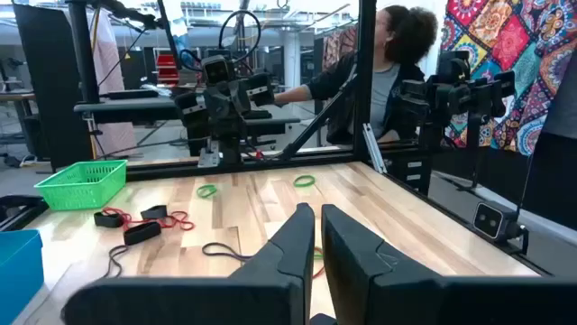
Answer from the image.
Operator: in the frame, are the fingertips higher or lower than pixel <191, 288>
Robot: higher
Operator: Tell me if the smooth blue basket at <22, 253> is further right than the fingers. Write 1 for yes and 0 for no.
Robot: 0
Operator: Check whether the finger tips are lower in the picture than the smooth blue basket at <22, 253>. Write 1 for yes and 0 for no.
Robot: 0
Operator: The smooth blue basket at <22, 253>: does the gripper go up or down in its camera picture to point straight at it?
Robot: down
